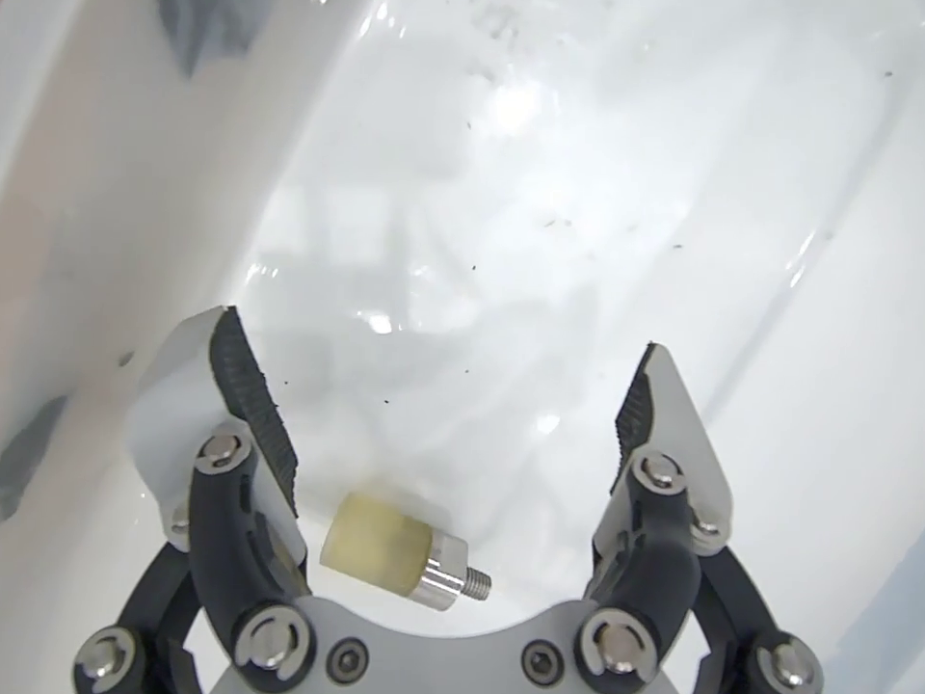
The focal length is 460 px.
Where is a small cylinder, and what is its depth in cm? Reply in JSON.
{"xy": [395, 560], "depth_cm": 15.7}
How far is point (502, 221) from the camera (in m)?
0.150
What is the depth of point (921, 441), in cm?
19.4
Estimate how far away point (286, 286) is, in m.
0.146
